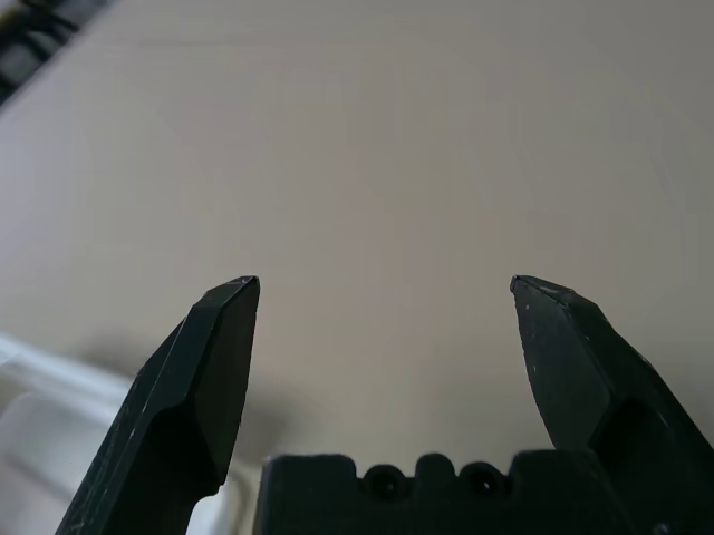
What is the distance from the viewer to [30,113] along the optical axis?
649 millimetres

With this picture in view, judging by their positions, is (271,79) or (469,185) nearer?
(469,185)

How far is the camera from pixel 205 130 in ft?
1.479

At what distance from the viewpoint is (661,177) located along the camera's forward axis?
255 mm

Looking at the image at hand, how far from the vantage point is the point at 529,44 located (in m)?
0.360

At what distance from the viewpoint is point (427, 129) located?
0.342m

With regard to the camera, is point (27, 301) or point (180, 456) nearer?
point (180, 456)

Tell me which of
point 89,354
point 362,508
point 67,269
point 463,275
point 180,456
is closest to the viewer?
point 362,508

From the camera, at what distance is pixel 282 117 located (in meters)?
0.418

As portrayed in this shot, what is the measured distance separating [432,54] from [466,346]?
28.4cm

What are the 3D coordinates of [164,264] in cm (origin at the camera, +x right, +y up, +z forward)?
(-15.0, 0.1, 35.5)

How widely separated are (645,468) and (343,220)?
0.854ft

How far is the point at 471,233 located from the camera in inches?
10.90

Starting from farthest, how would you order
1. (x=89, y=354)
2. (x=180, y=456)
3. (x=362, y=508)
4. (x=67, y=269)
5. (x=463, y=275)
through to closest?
(x=67, y=269) > (x=89, y=354) > (x=463, y=275) > (x=180, y=456) > (x=362, y=508)

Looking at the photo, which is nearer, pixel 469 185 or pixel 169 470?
pixel 169 470

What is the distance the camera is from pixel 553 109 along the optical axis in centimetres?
31.1

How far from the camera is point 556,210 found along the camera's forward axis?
0.266 metres

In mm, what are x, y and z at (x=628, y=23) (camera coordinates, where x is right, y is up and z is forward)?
(215, 187, 335)

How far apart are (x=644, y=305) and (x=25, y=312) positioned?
464 millimetres

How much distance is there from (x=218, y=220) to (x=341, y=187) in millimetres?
108

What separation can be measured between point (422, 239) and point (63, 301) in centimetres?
30.9

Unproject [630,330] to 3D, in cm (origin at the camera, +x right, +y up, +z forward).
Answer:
(13.9, -3.2, 21.6)

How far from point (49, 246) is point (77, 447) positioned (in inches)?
9.18
